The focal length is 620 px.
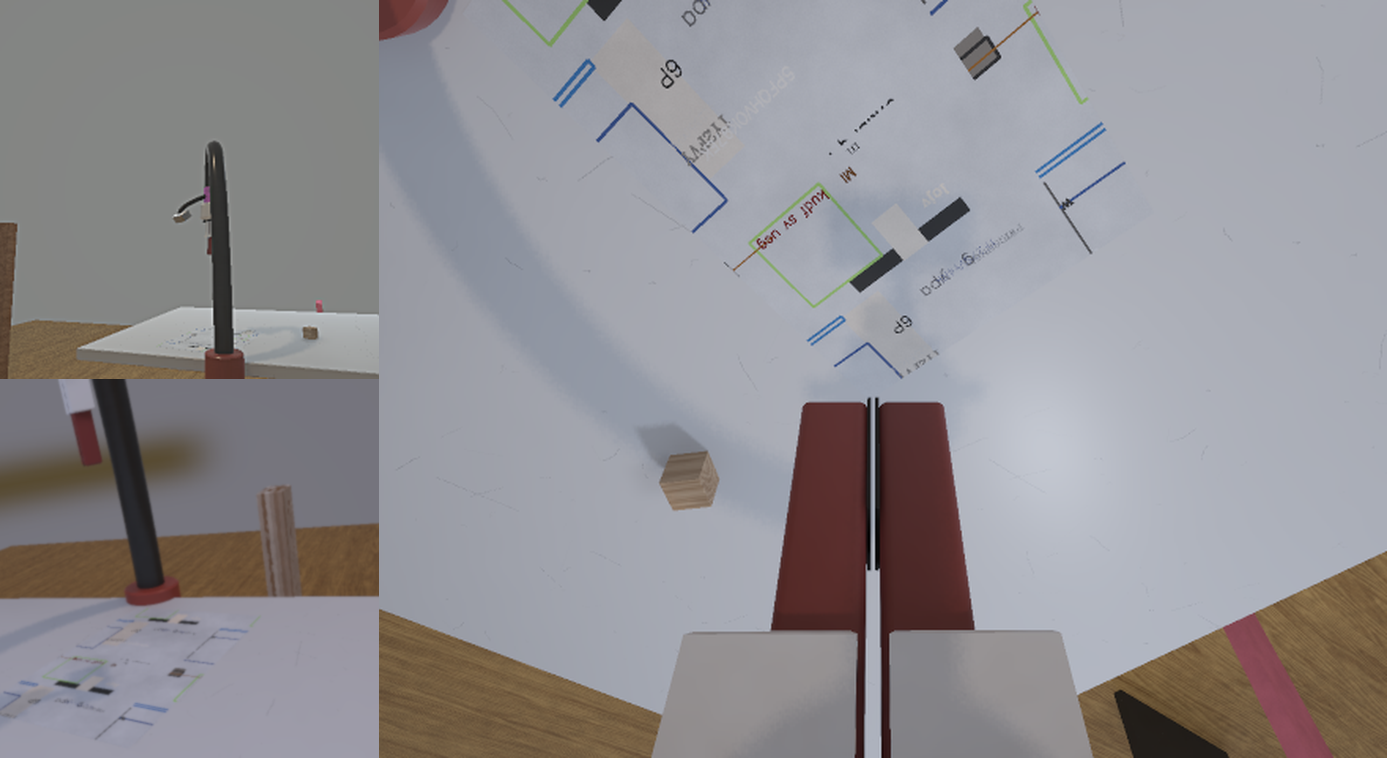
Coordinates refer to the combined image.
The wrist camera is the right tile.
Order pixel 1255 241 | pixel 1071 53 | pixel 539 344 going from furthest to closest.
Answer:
1. pixel 539 344
2. pixel 1255 241
3. pixel 1071 53

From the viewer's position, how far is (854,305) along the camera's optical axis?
381mm

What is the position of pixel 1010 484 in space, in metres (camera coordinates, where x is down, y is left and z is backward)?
(0.081, -0.098, -0.473)

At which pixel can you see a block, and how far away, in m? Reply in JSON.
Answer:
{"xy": [689, 481], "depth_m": 0.429}

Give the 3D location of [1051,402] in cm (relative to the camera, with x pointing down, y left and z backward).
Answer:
(1.7, -11.6, -42.7)

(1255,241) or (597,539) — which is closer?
(1255,241)

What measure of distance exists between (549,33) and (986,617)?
542 mm

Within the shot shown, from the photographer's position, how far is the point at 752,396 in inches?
16.63

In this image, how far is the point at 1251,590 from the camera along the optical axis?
0.55 metres

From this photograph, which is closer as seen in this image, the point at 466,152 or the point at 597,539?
the point at 466,152

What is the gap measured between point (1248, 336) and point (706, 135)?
35.0 cm

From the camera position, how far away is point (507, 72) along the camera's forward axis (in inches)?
11.96

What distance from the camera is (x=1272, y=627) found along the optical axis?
7.068 feet

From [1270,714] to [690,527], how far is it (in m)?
1.11

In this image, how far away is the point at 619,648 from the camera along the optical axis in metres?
0.60

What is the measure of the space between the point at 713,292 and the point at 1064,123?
0.22 m

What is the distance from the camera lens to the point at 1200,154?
1.078 ft

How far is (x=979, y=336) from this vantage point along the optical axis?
395 mm
